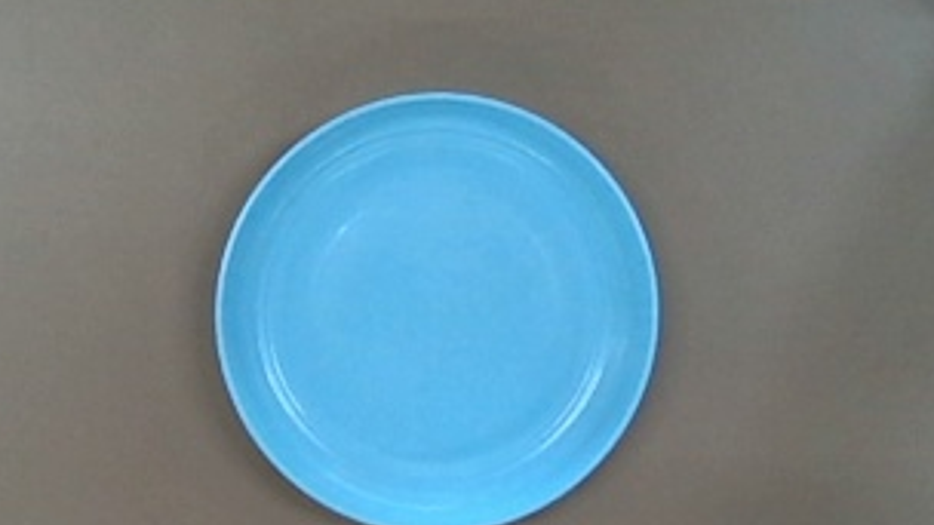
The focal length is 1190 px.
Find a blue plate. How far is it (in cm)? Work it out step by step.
Pixel: (440, 311)
Opposite edges: (225, 385), (648, 244)
Size in the image = √((648 − 225)² + (385 − 244)²) = 446 px
Physical size ≈ 20.1 cm
Distance = focal length × physical size / size in the image = 1190 × 20.1 / 446 = 53.6 cm
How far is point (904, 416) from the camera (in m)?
0.560
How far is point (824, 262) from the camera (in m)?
0.551
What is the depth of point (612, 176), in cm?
54.8
